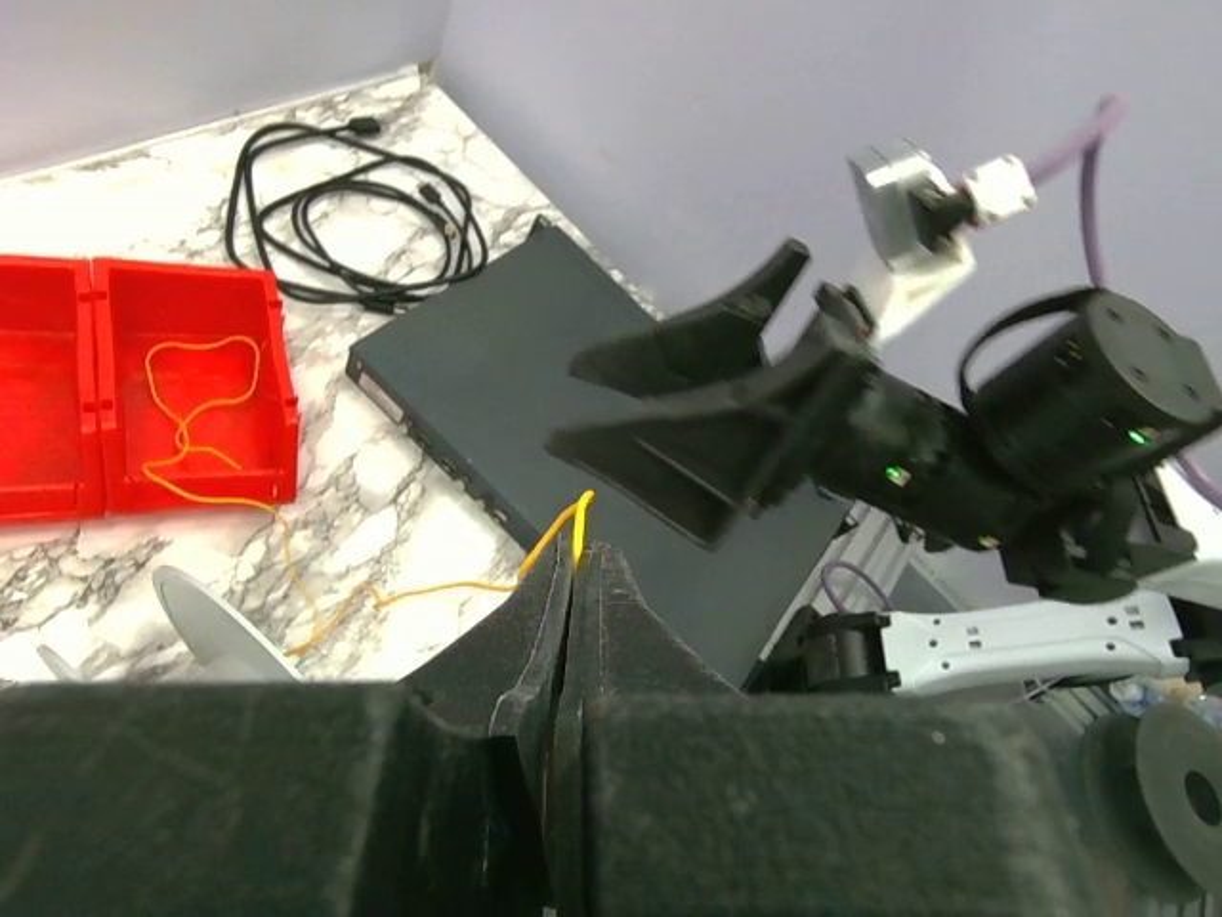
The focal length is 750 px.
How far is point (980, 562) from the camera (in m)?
0.863
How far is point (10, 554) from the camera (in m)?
0.492
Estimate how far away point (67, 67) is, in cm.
58.9
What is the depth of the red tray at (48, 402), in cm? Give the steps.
Actual size ≈ 18.0 cm
Edges: (52, 260), (52, 518)
Apparent size = 518 − 260 = 258 px
Depth = focal length × actual size / apparent size = 750 × 18.0 / 258 = 52.3 cm
